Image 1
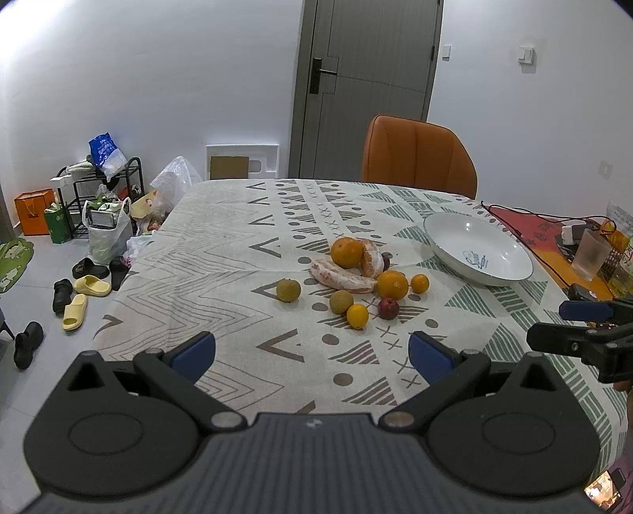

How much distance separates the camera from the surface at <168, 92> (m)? approx. 1.392m
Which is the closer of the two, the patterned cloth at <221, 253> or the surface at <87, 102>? the patterned cloth at <221, 253>
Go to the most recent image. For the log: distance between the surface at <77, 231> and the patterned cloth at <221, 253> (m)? approx. 2.011m
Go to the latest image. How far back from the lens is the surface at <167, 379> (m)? approx. 0.070m
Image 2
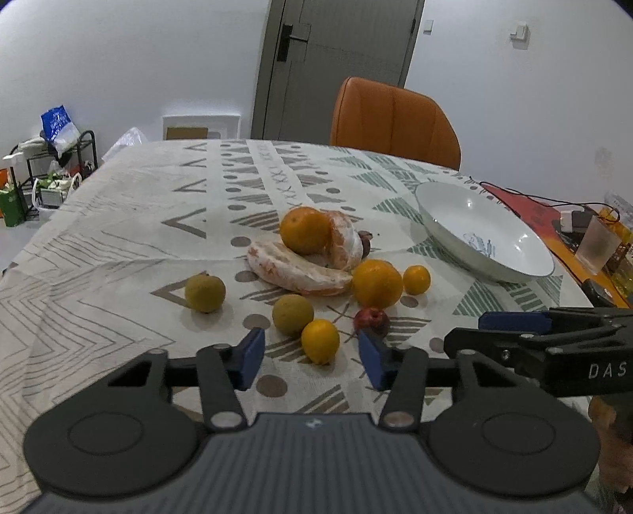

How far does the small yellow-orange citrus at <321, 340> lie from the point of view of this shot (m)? approx. 0.166m
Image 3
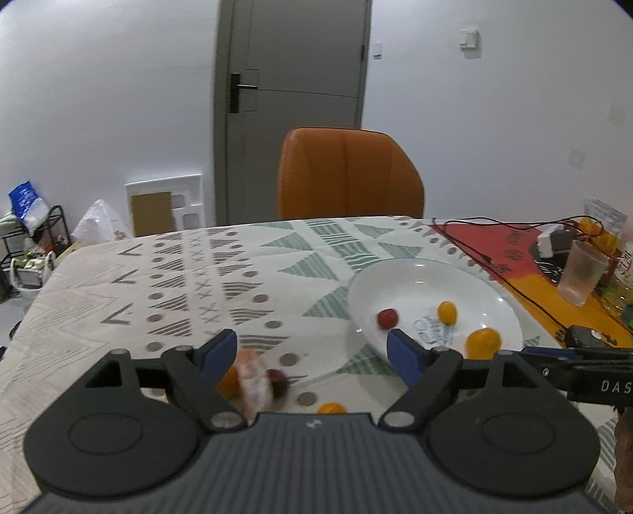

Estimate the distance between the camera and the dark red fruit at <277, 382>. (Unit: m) approx. 0.223m
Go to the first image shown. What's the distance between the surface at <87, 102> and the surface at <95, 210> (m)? approx. 0.784m
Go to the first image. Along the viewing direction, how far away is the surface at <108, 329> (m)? approx. 0.249m
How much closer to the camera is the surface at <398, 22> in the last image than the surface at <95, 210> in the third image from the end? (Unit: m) 0.235m
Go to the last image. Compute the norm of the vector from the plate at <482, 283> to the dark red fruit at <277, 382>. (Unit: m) approx. 0.278m
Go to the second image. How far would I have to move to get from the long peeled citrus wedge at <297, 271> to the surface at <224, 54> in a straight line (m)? approx. 1.590m
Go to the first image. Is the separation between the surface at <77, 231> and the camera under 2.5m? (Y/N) Y
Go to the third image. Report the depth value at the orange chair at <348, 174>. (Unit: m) approx. 0.815m
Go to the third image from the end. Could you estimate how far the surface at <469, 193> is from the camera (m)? approx. 0.925m
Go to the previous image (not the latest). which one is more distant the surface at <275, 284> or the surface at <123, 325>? the surface at <275, 284>
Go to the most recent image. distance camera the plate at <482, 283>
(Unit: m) approx. 0.333m
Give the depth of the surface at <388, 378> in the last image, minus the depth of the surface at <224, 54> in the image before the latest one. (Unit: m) -0.984m
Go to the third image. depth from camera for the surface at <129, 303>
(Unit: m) approx. 0.299m
